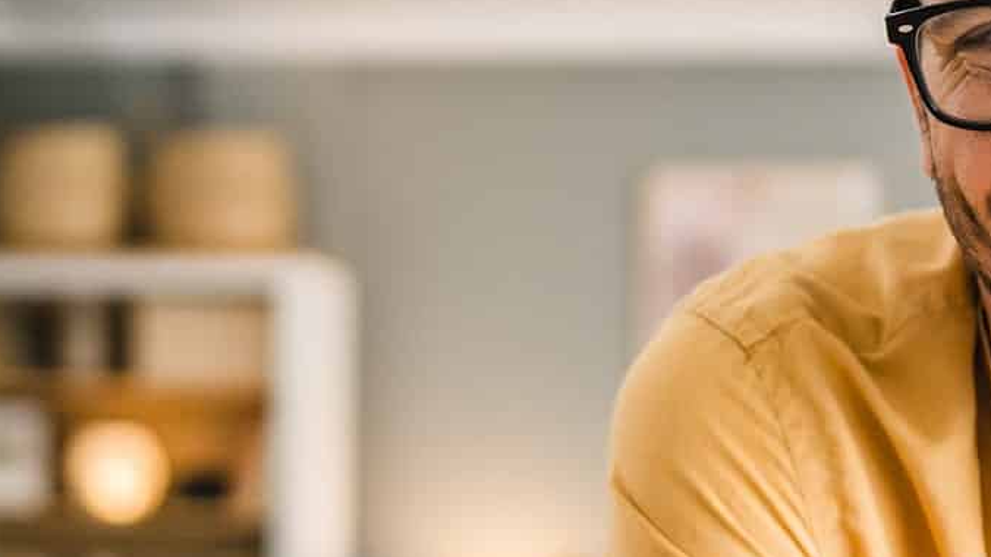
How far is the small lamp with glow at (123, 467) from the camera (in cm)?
672.3
